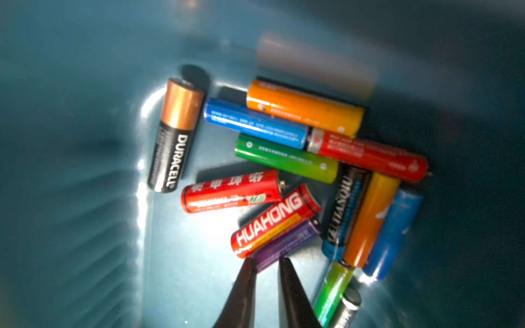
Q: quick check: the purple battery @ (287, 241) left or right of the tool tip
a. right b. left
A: a
